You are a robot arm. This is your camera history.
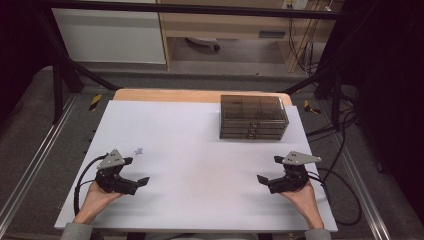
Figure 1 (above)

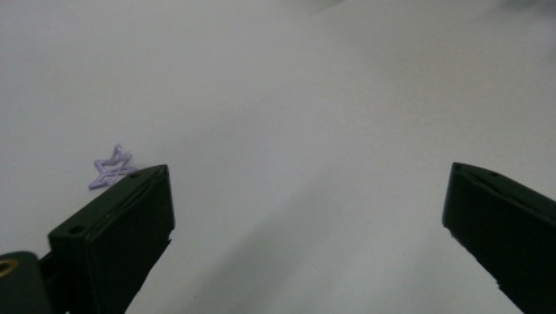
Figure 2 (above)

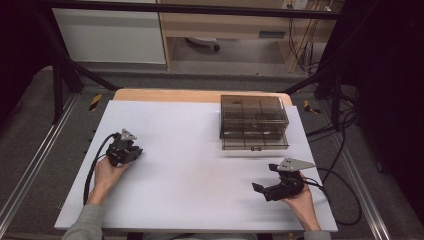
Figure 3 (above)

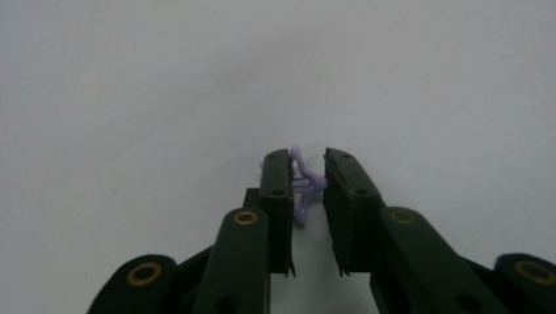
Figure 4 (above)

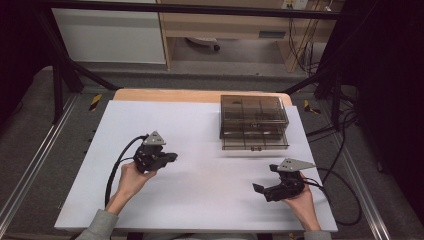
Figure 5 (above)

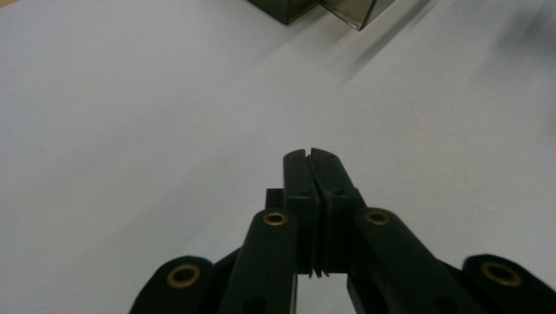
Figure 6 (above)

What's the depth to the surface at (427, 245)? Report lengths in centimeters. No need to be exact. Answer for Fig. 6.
Looking through the camera, the surface at (427, 245) is about 18 cm away.

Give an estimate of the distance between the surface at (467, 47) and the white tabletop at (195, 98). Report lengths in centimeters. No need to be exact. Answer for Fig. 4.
The actual distance between the surface at (467, 47) and the white tabletop at (195, 98) is close to 13 cm.

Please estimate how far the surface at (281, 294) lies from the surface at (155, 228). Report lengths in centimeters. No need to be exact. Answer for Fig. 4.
The surface at (281, 294) and the surface at (155, 228) are 6 cm apart.

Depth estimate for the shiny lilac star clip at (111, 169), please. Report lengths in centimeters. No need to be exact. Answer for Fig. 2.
The distance between the camera and the shiny lilac star clip at (111, 169) comes out to 17 cm.

